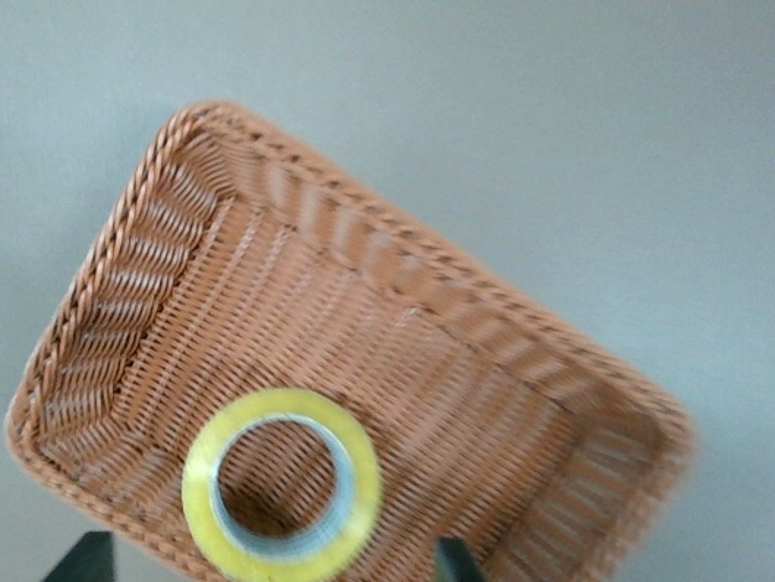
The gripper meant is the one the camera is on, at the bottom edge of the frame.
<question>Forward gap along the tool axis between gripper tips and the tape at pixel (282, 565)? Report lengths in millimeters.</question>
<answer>123 mm more.</answer>
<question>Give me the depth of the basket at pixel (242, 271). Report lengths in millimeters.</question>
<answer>Somewhere near 320 mm.</answer>
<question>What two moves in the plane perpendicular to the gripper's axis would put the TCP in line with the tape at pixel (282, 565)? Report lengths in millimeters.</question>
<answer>Move the gripper 5 mm left and 57 mm down.</answer>
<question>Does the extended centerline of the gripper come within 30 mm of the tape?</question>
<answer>No</answer>
